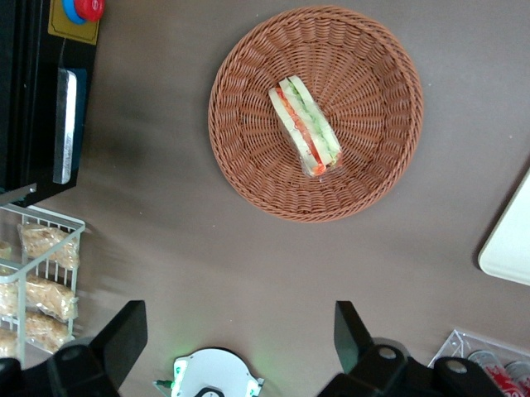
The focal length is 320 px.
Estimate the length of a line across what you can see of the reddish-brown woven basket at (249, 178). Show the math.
Real size ≈ 29.1 cm
Opposite edges: (208, 114), (422, 114)
Apparent size = 422 - 208 = 214 px
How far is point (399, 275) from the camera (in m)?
0.58
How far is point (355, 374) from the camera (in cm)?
9.2
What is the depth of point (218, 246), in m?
0.59
